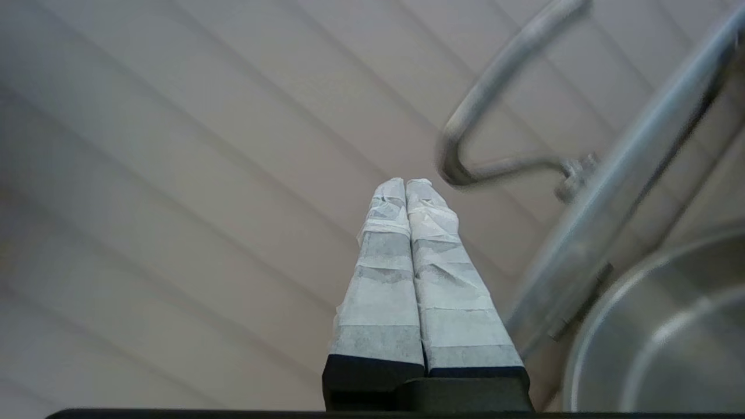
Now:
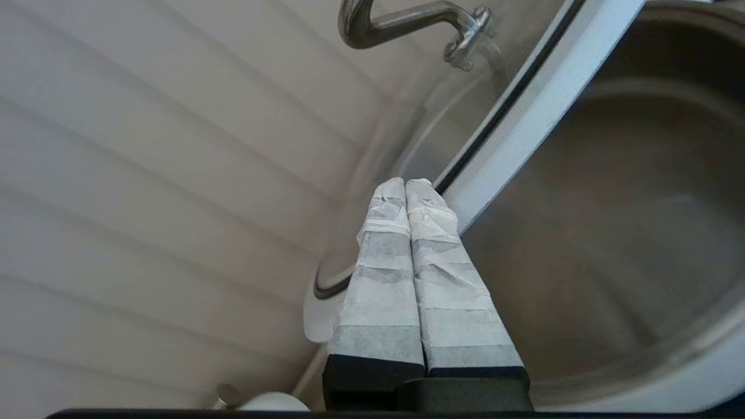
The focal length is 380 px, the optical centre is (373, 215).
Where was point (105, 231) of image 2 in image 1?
[299, 368]
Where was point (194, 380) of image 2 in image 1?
out of view
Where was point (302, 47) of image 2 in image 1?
[491, 203]
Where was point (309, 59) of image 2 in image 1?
[495, 213]
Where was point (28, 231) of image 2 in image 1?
[242, 365]
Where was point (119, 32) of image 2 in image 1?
[342, 197]
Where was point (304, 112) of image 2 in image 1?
[486, 262]
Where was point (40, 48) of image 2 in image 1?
[284, 212]
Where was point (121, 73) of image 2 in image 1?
[338, 230]
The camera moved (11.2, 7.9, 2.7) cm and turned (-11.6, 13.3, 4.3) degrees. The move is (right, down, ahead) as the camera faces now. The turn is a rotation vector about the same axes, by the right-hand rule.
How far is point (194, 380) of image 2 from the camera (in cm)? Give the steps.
Match in image 1: out of view, so can't triangulate
Depth ≈ 49.1 cm
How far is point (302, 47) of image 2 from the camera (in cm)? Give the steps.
Match in image 1: (491, 203)
Lens distortion: small
With the camera's turn undone = (491, 203) rotated by (11.6, -13.3, -4.3) degrees = (397, 121)
Disparity in x = 397 - 302 = 95 px
Pixels from centre = 397 - 373 = 24 px
Depth = (focal length * move right - pixels from centre * move ahead) / disparity = (380 * 11.2 - 24 * 2.7) / 95 = (4256 - 64.8) / 95 = 4191.2 / 95 = 44.1 cm
